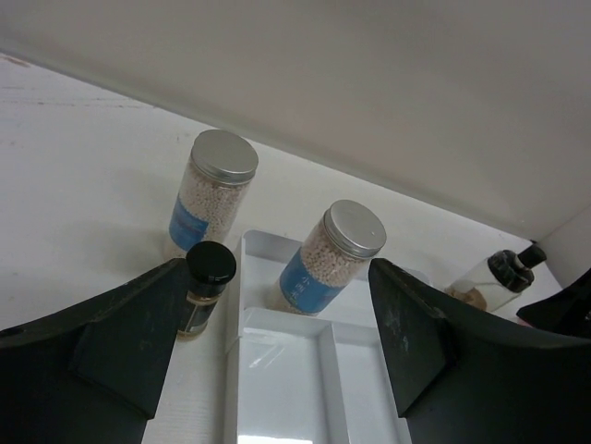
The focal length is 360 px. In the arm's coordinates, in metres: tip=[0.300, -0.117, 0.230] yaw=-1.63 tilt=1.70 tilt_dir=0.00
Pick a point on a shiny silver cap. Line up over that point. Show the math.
Shiny silver cap: pixel (223, 154)
Where the gripper would land: (166, 432)
Offset right in the picture ≈ -0.027 m (measured parallel to the ground, though from here the point appears right of the landing spot)
Offset up in the picture ≈ 0.165 m
Picture right, in the arm's axes = (cos(yaw), sin(yaw)) = (cos(-1.63), sin(-1.63)) = (-0.059, -0.998)
Picture up, in the arm's axes = (-sin(yaw), cos(yaw)) = (0.998, -0.059)
Move = offset right * picture right + offset up * picture up = -0.027 * (-0.059, -0.998) + 0.165 * (0.998, -0.059) = (0.166, 0.017) m
New position = tip + move = (0.300, -0.117) + (0.166, 0.017) = (0.466, -0.100) m
Distance to move = sqrt(0.166^2 + 0.017^2) = 0.167 m
Lined up before the move (within 0.02 m)? 0.167 >= 0.02, so no
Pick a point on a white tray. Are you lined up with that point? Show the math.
White tray: pixel (308, 383)
Where the gripper would land: (166, 432)
Offset right in the picture ≈ 0.126 m
Offset up in the picture ≈ 0.061 m
Picture right, in the arm's axes = (cos(yaw), sin(yaw)) = (cos(-1.63), sin(-1.63)) = (-0.059, -0.998)
Picture up, in the arm's axes = (-sin(yaw), cos(yaw)) = (0.998, -0.059)
Move = offset right * picture right + offset up * picture up = 0.126 * (-0.059, -0.998) + 0.061 * (0.998, -0.059) = (0.053, -0.129) m
New position = tip + move = (0.300, -0.117) + (0.053, -0.129) = (0.353, -0.246) m
Distance to move = sqrt(0.053^2 + (-0.129)^2) = 0.139 m
Lined up (within 0.02 m)? 0.139 >= 0.02, so no
